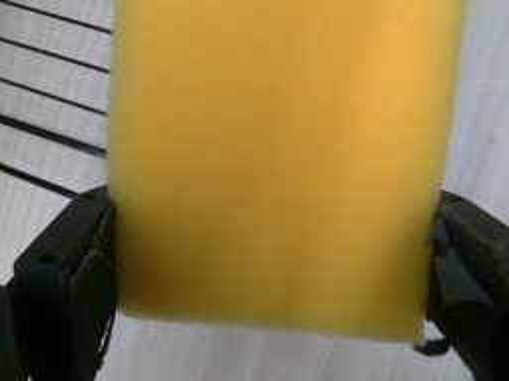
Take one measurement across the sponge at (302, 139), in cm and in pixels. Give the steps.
Real size ≈ 6.7 cm
Endpoints: (111, 130), (444, 147)
Apparent size = √((444 − 111)² + (147 − 130)²) = 333 px
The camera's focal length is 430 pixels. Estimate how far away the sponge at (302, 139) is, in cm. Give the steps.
Distance from the camera = focal length × real size ÷ apparent size = 430 × 6.7 ÷ 333 = 8.7 cm
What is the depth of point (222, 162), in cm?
8.7
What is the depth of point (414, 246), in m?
0.087
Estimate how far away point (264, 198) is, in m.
0.087
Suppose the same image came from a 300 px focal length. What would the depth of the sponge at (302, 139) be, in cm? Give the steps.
Distance from the camera = focal length × real size ÷ apparent size = 300 × 6.7 ÷ 333 = 6.0 cm
